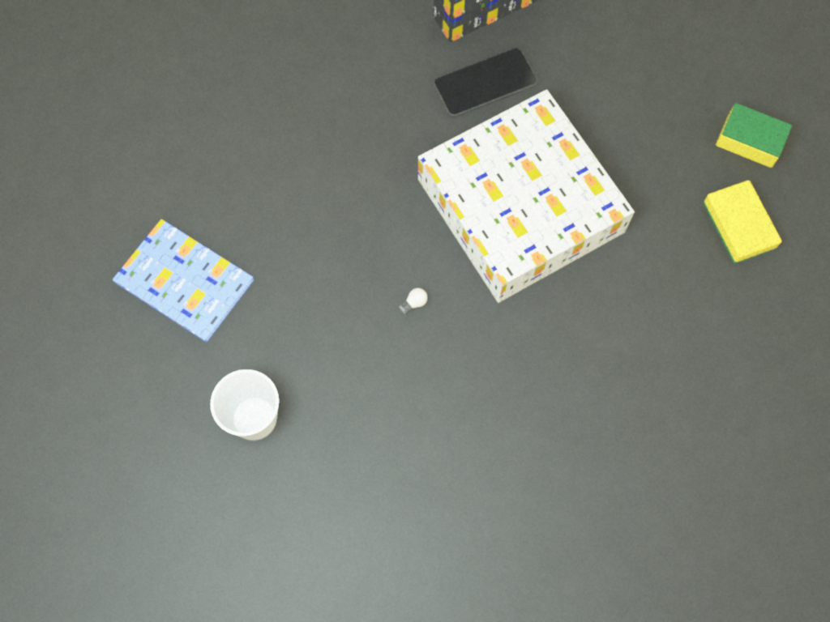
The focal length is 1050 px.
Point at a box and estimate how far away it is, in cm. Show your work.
Location: (524, 194)
Endpoints: (480, 124), (569, 263)
Apparent span = sqrt((569 - 480)^2 + (263 - 124)^2) = 165 px
Actual span: about 24.8 cm
Distance = focal length * actual span / apparent span = 1050 * 24.8 / 165 = 157.8 cm
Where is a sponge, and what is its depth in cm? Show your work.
Location: (754, 135)
Endpoints: (725, 123), (783, 147)
Apparent span = sqrt((783 - 725)^2 + (147 - 123)^2) = 63 px
Actual span: about 9.4 cm
Distance = focal length * actual span / apparent span = 1050 * 9.4 / 63 = 156.7 cm
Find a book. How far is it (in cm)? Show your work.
Location: (183, 280)
Endpoints: (137, 249), (230, 310)
Apparent span = sqrt((230 - 137)^2 + (310 - 249)^2) = 111 px
Actual span: about 17.5 cm
Distance = focal length * actual span / apparent span = 1050 * 17.5 / 111 = 165.5 cm
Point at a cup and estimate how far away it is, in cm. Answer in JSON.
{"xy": [246, 404], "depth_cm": 150.8}
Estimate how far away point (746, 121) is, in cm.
162.2
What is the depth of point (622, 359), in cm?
153.7
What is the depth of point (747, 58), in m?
1.706
